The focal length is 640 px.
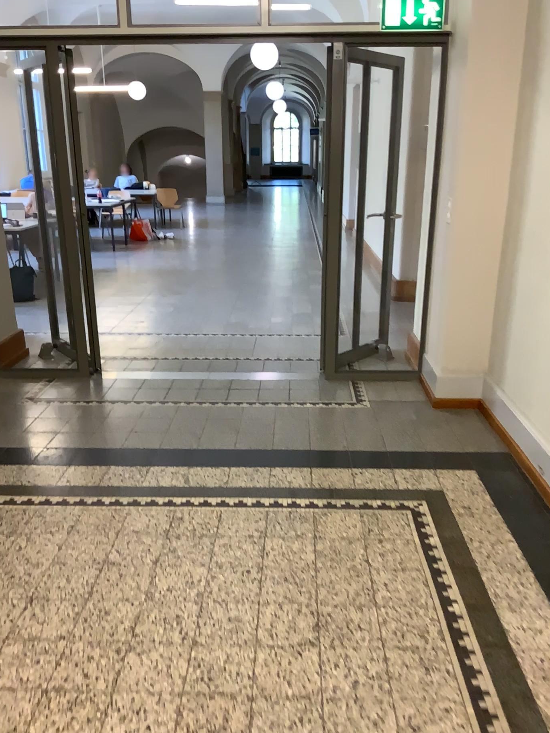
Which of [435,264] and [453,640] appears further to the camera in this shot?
[435,264]

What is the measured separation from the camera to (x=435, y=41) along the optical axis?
387 centimetres

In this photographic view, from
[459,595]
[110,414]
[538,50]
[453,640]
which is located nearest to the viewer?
[453,640]

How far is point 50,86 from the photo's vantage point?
3968 mm

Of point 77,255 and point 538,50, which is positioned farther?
point 77,255

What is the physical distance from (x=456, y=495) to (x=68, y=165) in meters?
3.14

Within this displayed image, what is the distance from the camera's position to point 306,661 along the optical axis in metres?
1.99

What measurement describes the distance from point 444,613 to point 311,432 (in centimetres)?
151

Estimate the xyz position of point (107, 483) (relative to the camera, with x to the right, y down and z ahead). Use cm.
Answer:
(-79, 56, 305)

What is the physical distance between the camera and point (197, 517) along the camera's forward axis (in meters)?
2.78

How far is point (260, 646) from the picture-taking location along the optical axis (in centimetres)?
205

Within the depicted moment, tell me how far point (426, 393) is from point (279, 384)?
96cm

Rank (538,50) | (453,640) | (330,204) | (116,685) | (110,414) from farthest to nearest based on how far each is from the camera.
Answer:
(330,204)
(110,414)
(538,50)
(453,640)
(116,685)

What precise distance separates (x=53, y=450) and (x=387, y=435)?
5.88 feet

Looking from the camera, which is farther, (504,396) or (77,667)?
(504,396)

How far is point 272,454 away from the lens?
334 centimetres

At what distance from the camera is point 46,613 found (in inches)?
86.2

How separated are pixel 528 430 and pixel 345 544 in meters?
1.19

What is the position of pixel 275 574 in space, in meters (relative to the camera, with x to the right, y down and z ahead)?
(0.00, 0.78, 2.41)

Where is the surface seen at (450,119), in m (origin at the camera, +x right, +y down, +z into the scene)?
(1.00, -1.41, 3.64)

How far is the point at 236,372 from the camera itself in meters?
4.52

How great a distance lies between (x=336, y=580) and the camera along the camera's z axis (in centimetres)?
237

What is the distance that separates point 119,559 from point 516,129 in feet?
9.39
